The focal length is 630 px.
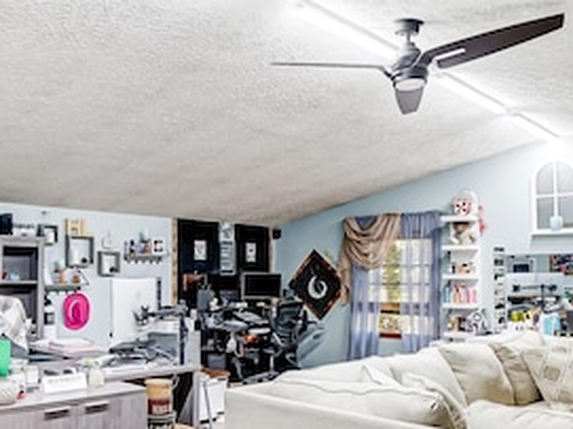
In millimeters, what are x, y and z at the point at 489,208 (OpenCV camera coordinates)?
(2278, -45, 7827)

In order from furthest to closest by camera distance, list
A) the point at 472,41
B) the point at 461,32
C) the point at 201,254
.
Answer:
1. the point at 201,254
2. the point at 461,32
3. the point at 472,41

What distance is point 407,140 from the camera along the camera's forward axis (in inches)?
257

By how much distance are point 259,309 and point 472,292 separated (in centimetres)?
263

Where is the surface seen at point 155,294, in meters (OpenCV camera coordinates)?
(-1.59, 0.97, 7.30)

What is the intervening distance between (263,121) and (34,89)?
1933 mm

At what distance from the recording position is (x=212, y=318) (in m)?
7.41

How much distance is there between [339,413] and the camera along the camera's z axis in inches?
97.5

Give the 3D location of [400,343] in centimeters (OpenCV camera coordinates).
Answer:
(137, 164, 812)

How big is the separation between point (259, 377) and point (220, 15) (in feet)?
16.3

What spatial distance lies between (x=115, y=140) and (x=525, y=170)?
15.8ft

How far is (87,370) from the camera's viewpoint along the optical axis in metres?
3.38

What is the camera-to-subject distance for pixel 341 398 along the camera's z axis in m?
2.62

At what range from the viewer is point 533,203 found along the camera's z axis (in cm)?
755

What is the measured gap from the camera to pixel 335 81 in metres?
4.77

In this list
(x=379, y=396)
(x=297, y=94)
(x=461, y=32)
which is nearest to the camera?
(x=379, y=396)

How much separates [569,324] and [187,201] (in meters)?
4.30

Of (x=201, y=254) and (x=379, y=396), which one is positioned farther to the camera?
(x=201, y=254)

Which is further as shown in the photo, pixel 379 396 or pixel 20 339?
pixel 20 339

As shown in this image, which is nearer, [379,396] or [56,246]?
[379,396]

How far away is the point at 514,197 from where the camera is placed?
768cm

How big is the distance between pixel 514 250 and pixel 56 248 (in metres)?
5.13

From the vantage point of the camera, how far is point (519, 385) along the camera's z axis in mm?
4230
